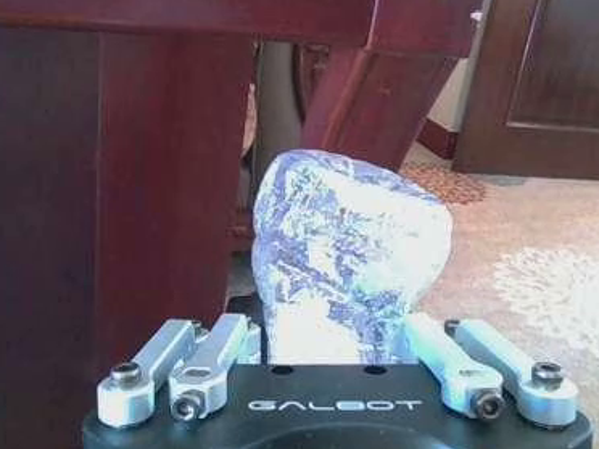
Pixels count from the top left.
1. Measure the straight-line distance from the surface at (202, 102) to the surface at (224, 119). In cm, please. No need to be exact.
4 cm
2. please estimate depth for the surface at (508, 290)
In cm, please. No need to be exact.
141 cm
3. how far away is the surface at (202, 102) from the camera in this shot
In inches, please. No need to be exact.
30 in
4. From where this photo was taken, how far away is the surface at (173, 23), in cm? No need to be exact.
30 cm
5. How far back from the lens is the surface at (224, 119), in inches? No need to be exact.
31 in
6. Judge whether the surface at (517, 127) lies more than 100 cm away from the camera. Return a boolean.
True
